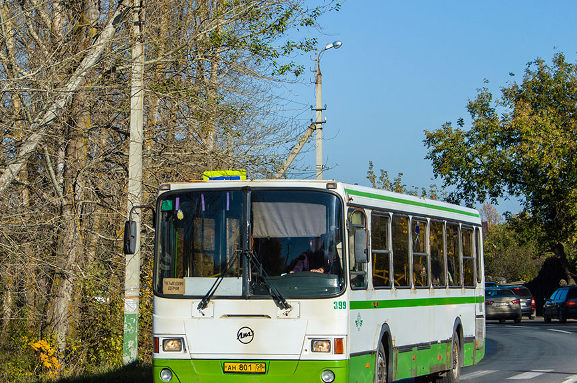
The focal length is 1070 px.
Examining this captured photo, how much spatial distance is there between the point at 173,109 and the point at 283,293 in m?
10.3

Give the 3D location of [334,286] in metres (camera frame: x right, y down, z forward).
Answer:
(0.56, 1.17, 13.23)

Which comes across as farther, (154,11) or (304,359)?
(154,11)

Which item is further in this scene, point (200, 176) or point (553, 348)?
point (553, 348)

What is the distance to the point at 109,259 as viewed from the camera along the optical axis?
21.6 metres

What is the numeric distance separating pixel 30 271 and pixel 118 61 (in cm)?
434

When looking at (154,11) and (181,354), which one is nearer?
(181,354)

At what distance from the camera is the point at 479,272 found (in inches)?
803

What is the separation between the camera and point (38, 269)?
1911 cm

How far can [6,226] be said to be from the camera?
18.3 m

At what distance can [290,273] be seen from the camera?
13.4 metres

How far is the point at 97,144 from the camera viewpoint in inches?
864

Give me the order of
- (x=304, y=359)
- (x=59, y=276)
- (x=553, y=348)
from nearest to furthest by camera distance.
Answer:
(x=304, y=359)
(x=59, y=276)
(x=553, y=348)

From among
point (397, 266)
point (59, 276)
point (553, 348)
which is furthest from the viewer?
point (553, 348)

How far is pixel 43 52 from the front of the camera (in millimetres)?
19070

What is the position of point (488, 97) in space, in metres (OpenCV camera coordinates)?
(11.78, -5.53, 63.47)

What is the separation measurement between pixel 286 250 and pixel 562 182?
46.6 m

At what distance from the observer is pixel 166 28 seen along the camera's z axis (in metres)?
24.4

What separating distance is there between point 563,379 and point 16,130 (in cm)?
1066

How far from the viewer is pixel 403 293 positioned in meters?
15.6

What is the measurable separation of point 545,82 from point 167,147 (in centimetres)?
4195

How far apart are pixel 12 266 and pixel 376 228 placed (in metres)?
6.92

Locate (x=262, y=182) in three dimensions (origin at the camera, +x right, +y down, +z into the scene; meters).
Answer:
(-0.33, -0.12, 13.61)
